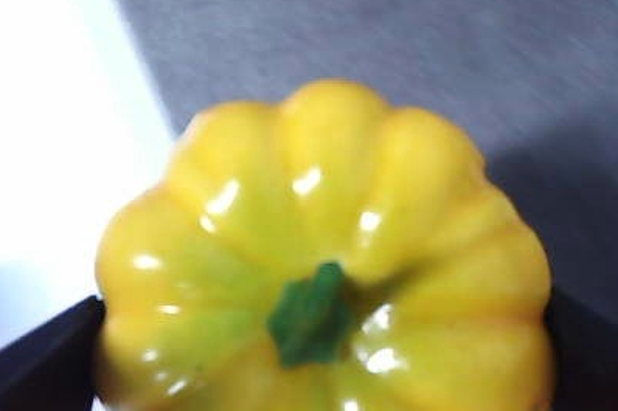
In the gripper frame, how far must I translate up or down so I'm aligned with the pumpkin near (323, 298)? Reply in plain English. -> The up/down offset of the pumpkin near (323, 298) from the tool axis, in the gripper frame, is 0.6 inches up.
